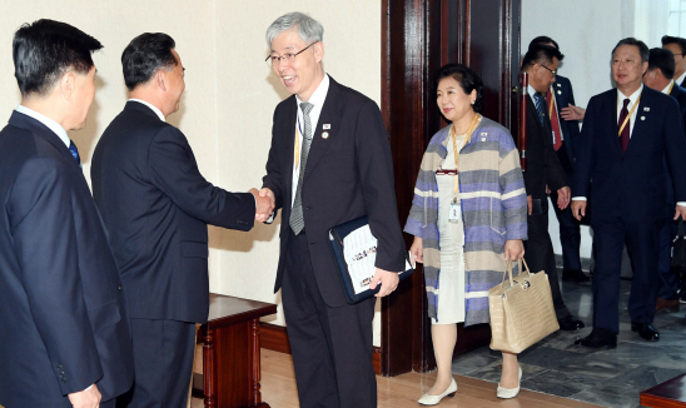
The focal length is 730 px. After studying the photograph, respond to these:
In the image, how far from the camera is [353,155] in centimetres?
272

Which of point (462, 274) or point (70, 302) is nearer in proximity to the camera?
point (70, 302)

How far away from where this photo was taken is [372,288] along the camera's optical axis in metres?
2.69

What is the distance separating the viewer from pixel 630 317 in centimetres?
526

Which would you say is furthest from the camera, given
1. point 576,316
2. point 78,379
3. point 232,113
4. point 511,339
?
point 576,316

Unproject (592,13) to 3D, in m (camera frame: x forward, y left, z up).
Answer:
(7.37, -2.51, 1.92)

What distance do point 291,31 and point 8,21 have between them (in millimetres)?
1796

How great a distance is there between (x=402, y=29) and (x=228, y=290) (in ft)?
6.97

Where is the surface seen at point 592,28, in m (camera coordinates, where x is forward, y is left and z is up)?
(7.39, -2.52, 1.77)

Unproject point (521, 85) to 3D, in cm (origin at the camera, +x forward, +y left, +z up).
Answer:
(441, -107, 71)

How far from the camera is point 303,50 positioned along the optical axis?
2.70 m

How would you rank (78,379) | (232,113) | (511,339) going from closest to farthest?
(78,379) → (511,339) → (232,113)

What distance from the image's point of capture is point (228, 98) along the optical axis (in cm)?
484

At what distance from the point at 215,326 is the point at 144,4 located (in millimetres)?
2066

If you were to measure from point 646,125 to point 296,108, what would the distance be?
2641 mm

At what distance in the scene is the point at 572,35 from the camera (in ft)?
24.7

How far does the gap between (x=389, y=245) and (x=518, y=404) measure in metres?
1.48

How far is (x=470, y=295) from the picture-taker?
3538 millimetres

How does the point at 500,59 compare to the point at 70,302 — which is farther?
the point at 500,59

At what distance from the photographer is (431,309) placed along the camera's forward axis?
3654 mm

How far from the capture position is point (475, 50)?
425 centimetres

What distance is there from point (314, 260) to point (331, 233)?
5.3 inches

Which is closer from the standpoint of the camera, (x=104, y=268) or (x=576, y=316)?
(x=104, y=268)
